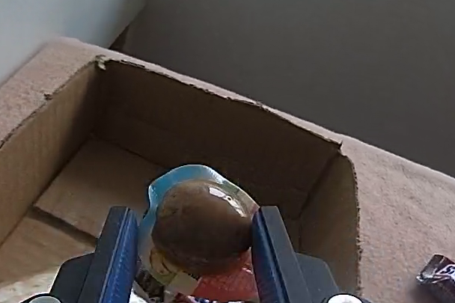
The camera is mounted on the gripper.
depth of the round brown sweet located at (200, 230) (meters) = 0.114
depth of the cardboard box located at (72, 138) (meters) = 0.266
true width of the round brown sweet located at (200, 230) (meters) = 0.026
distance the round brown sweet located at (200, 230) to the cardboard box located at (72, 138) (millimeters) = 170
